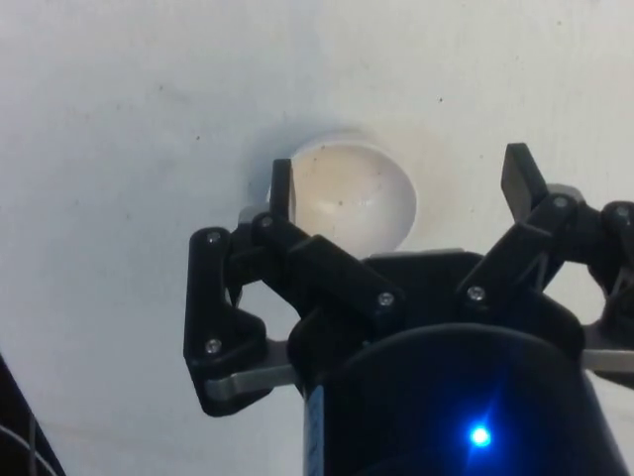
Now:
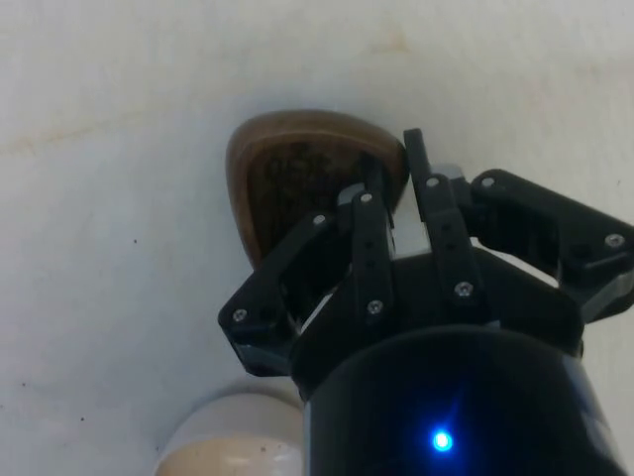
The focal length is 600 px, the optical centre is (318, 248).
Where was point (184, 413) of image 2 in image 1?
[290, 149]
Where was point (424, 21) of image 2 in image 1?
out of view
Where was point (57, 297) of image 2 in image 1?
out of view
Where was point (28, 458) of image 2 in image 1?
[131, 170]
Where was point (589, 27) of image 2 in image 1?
out of view
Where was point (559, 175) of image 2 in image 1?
out of view
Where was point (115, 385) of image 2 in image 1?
[243, 105]
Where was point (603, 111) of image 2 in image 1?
out of view
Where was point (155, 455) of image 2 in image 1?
[247, 189]
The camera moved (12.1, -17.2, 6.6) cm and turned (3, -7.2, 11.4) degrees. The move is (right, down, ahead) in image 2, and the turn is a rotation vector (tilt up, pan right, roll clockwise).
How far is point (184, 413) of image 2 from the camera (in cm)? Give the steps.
Same point in image 1: (290, 149)
Lens distortion: small
Corrected for the turn = (290, 149) rotated by (-3, 7.2, -11.4) degrees = (349, 181)
Shift in y = 181 - 413 = -232 px
Pixels from centre = 181 - 248 = -67 px
Depth = (focal length * move down - pixels from centre * move ahead) / shift = (600 * (-17.2) - (-67) * 6.6) / (-232) = (-10320 - (-442.2)) / (-232) = -9877.8 / (-232) = 42.6 cm
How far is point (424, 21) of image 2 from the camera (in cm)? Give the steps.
Same point in image 1: out of view, so can't triangulate
Depth: about 27.8 cm
